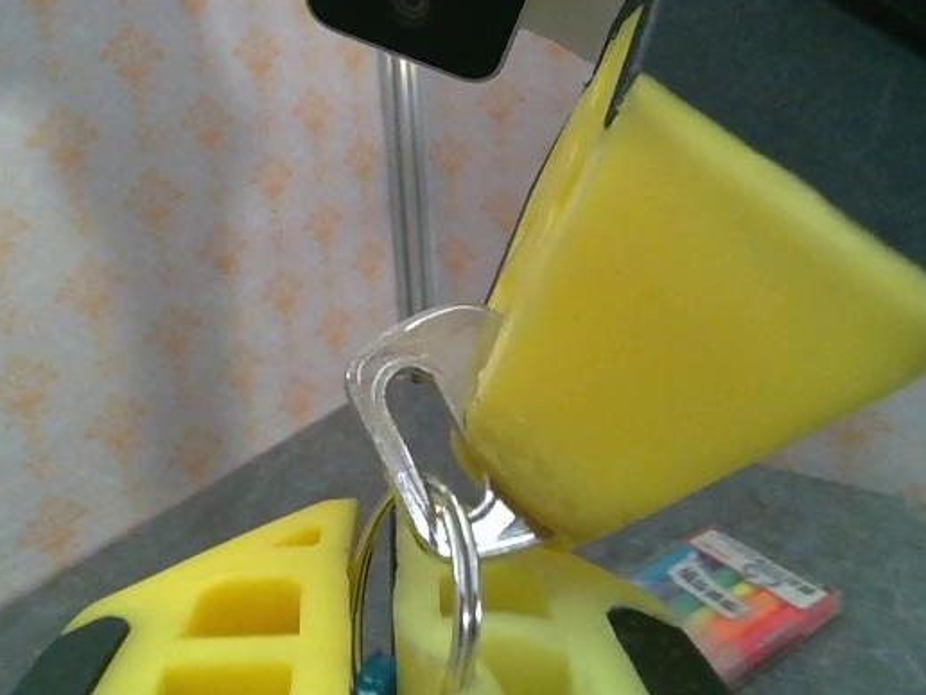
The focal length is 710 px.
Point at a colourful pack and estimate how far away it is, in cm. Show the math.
Position in the image: (736, 582)
Edge pixels: (688, 540), (788, 643)
Size in pixels = √((788 − 688)² + (643 − 540)²) = 144 px
Actual size ≈ 9.2 cm
Depth = focal length × actual size / size in pixels = 710 × 9.2 / 144 = 45.4 cm
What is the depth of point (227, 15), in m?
0.671
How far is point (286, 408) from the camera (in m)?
0.780
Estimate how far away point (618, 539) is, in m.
0.562
